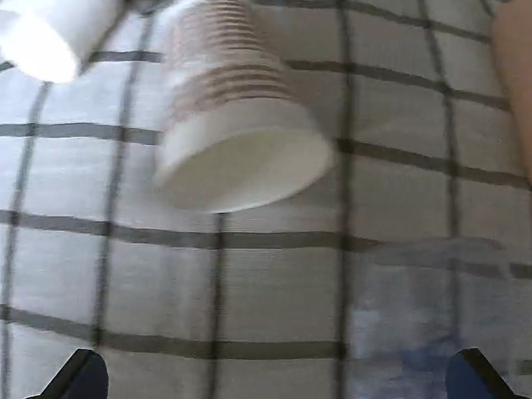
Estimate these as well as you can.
1. Which piece, left or right, would the small white cup at column 52, row 10 land in if the picture were sliced top to bottom at a point between the small white cup at column 52, row 10 and the dark grid?
left
2. Which way would a fan aimed from the dark grid at the small white cup at column 52, row 10 push the air, left or right as seen by the camera?
left
